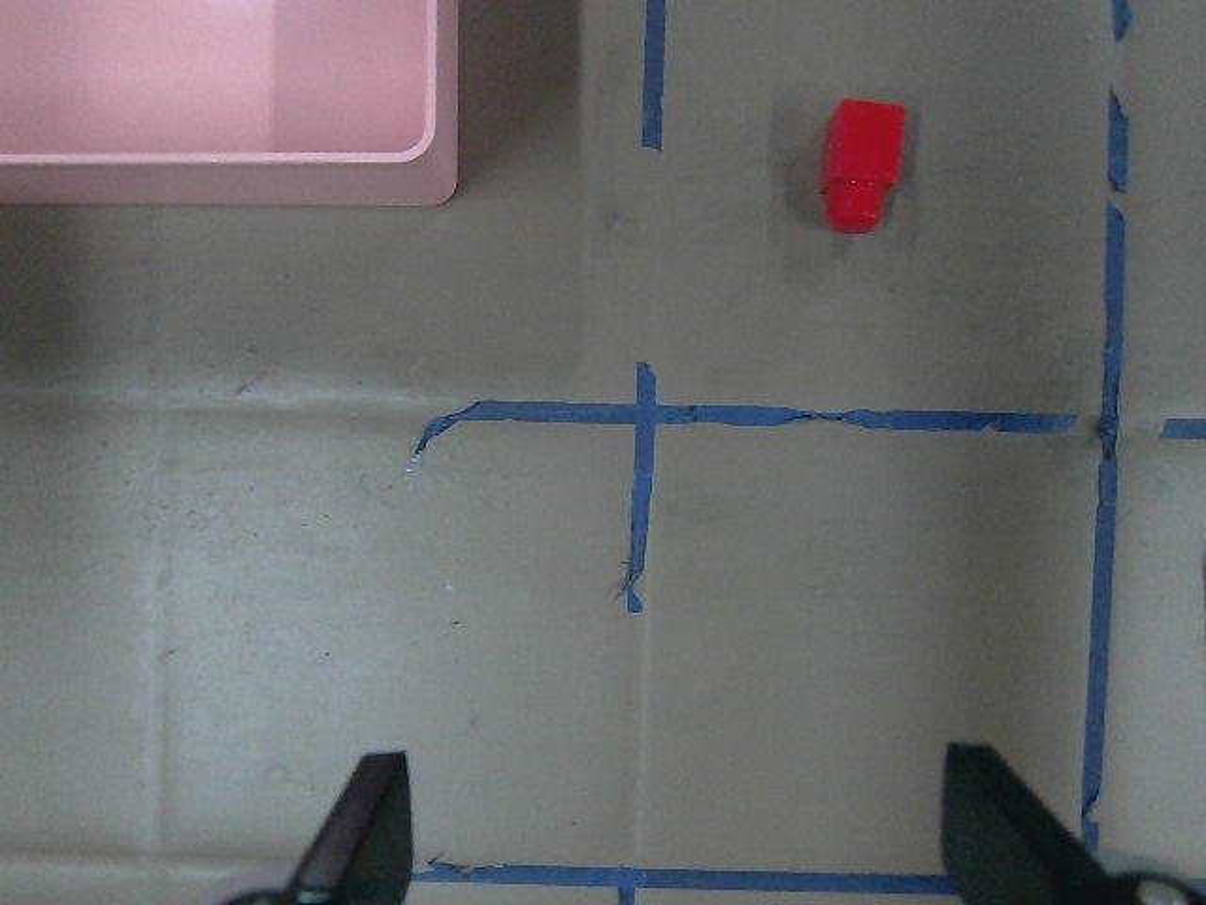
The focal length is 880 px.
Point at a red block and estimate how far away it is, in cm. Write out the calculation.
Position in the image: (863, 136)
Edge pixels: (854, 232), (869, 102)
Size in the image = √((869 − 854)² + (232 − 102)²) = 131 px
Physical size ≈ 5.9 cm
Depth = focal length × physical size ÷ size in the image = 880 × 5.9 ÷ 131 = 39.6 cm
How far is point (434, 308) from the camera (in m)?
0.448
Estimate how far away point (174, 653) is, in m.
0.454
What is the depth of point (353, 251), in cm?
44.8
